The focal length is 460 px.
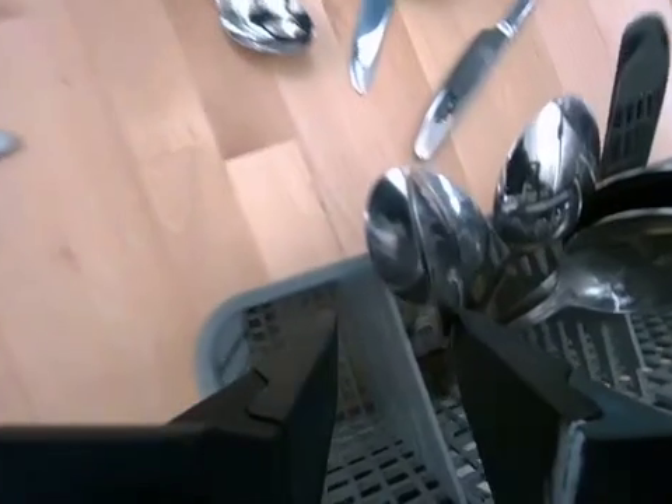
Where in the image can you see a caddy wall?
(382, 349)

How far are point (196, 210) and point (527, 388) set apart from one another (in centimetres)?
23.2

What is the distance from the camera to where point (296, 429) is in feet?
0.207

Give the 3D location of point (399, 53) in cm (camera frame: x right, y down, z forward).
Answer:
(4.1, -12.8, 29.1)

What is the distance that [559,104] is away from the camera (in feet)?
0.446

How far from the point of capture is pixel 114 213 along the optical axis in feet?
0.854

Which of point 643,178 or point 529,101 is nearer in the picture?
point 643,178

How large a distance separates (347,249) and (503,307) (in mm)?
125

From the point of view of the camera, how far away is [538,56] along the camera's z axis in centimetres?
30.5

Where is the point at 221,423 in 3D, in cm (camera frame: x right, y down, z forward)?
(-1.4, 2.1, 5.7)

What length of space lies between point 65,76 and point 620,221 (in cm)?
28.7

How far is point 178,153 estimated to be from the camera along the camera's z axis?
0.268 metres

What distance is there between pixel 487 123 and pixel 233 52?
16.8 cm

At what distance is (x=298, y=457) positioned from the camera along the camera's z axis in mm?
65

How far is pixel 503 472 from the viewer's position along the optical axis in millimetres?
82

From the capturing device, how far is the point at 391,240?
138mm

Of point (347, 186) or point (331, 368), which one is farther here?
point (347, 186)

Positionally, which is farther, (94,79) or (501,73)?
(501,73)
